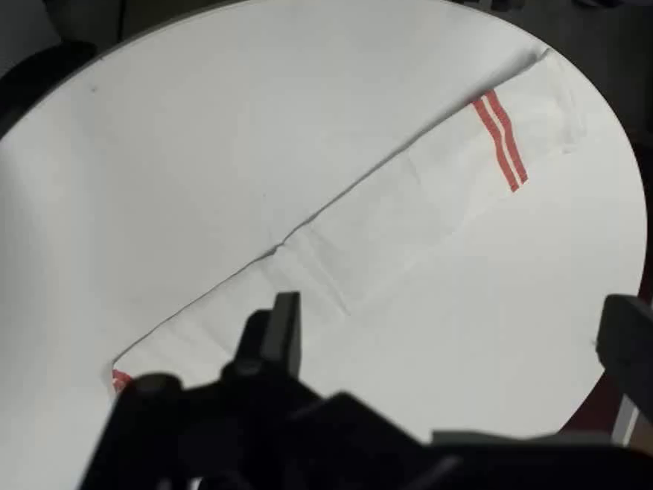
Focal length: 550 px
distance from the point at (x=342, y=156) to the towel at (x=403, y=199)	88 mm
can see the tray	no
